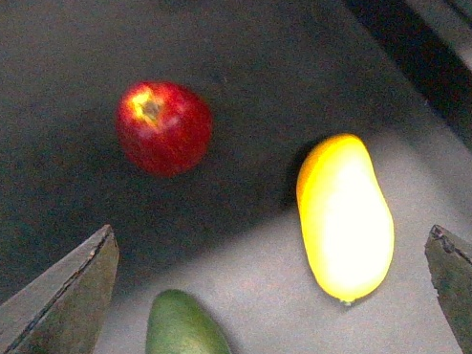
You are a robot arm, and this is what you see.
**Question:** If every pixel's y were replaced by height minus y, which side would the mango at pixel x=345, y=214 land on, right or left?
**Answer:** right

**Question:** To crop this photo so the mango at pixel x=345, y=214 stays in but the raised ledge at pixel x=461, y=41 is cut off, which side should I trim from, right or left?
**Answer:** right

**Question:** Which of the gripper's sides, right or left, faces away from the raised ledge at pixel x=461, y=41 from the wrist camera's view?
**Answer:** left

